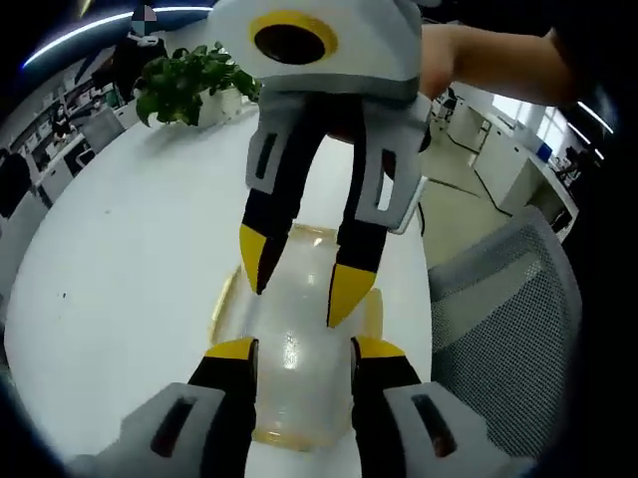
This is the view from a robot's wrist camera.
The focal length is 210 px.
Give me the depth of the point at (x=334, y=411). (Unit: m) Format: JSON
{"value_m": 0.15}
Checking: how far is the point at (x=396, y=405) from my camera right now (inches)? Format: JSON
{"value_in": 2}
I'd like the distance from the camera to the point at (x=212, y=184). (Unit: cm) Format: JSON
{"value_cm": 34}
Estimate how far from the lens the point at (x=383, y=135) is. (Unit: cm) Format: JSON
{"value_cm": 8}
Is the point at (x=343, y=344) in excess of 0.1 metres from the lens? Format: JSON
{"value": true}
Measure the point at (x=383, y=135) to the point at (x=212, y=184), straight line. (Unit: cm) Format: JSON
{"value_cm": 34}
